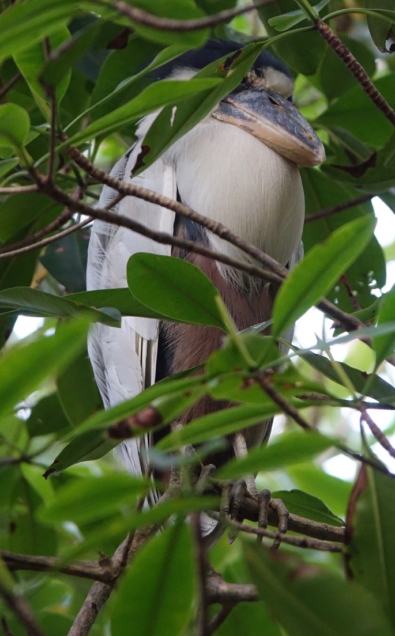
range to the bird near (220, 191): 94.9 centimeters
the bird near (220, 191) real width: 19.4 centimeters
